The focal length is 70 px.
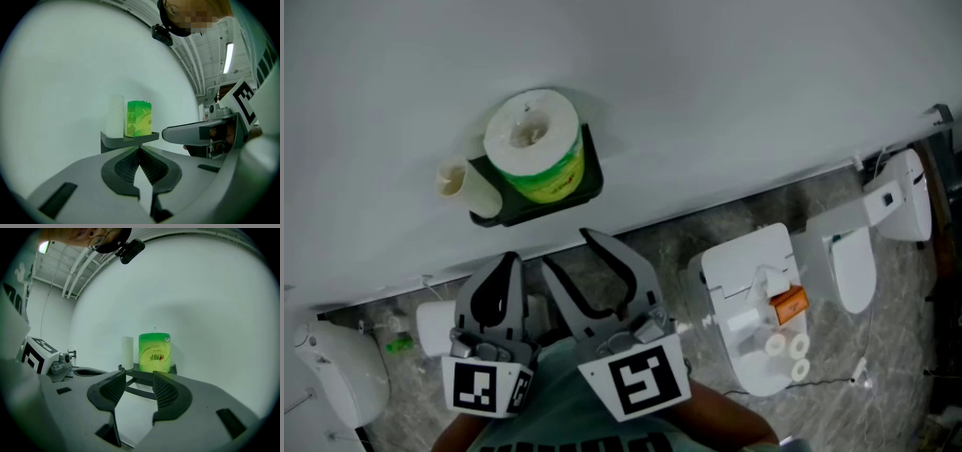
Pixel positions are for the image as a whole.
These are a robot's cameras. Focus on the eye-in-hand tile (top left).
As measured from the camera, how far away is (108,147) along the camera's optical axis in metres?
0.113

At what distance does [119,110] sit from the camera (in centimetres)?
13.9

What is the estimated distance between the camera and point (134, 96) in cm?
26.7

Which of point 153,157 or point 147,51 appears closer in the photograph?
point 153,157

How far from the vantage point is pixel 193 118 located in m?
1.002

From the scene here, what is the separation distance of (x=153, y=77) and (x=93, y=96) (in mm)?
334

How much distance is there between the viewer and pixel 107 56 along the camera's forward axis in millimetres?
201

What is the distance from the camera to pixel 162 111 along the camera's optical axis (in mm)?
383

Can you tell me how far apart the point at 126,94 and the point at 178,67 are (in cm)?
107.8

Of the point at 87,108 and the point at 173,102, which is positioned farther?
the point at 173,102

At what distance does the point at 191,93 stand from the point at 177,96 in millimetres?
1018

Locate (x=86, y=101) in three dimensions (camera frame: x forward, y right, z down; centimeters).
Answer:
(16.1, -15.3, -3.0)

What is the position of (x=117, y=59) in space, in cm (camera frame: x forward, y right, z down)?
(22.9, -9.2, -22.2)

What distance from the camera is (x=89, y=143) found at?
0.153 metres

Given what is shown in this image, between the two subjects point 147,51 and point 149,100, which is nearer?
point 149,100

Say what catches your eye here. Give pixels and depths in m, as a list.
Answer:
- empty cardboard tube (116, 115): 0.134 m
- black wall-mounted holder (129, 139): 0.142 m
- green-wrapped toilet paper roll (139, 118): 0.172 m

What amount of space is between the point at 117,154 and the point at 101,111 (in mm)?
154

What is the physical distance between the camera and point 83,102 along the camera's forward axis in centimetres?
15.5
